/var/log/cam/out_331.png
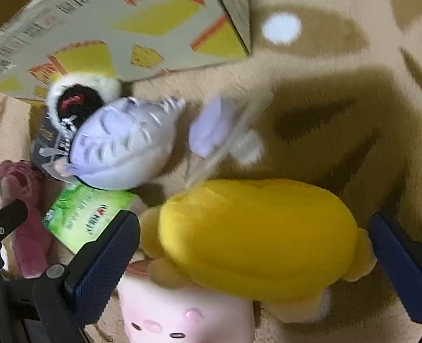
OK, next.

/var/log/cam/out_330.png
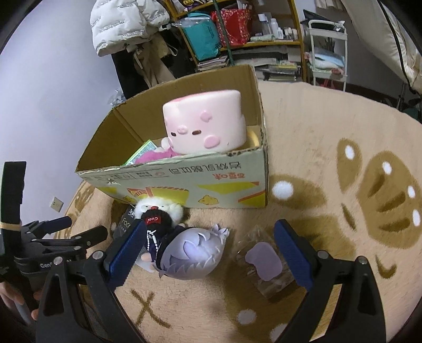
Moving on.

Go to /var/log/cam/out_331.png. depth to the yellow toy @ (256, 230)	10.0 centimetres
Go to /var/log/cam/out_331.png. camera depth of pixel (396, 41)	12.7 centimetres
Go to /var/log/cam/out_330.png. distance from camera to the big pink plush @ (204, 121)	12.2 centimetres
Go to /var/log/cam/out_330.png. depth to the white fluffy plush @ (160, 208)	18.4 centimetres
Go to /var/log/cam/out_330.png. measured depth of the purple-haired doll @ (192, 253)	12.6 centimetres
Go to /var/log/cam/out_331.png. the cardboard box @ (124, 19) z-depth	12.1 centimetres
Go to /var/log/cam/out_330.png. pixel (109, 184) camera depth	18.2 centimetres
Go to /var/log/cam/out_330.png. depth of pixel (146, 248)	16.6 centimetres
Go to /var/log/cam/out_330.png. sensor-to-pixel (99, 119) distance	95.5 centimetres
